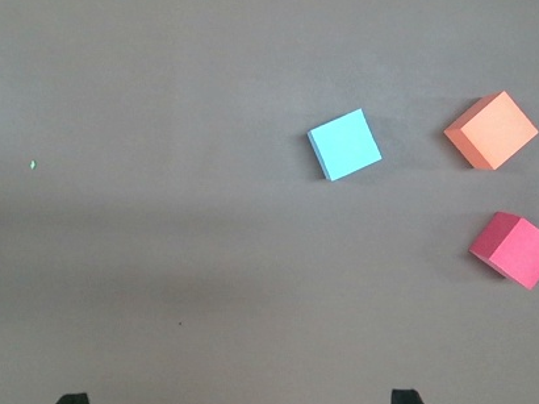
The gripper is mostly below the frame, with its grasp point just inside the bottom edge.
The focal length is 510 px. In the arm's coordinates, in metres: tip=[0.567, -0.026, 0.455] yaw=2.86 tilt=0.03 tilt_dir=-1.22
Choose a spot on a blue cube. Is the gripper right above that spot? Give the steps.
Blue cube: pixel (343, 144)
Going straight down, the gripper lands at: (268, 228)
Gap right in the image: about 0.084 m
Gap up in the image: about 0.098 m
Image right, in the arm's axes = (cos(yaw), sin(yaw)) = (cos(2.86), sin(2.86)) = (-0.961, 0.278)
Image up, in the arm's axes = (-sin(yaw), cos(yaw)) = (-0.278, -0.961)
Move = gap right * image right + gap up * image up = 0.084 * (-0.961, 0.278) + 0.098 * (-0.278, -0.961) = (-0.108, -0.071) m
Target = tip + move = (0.567, -0.026) + (-0.108, -0.071) = (0.459, -0.097) m
Distance to move = sqrt((-0.108)^2 + (-0.071)^2) = 0.129 m
Lined up (within 0.02 m)? 0.129 >= 0.02, so no
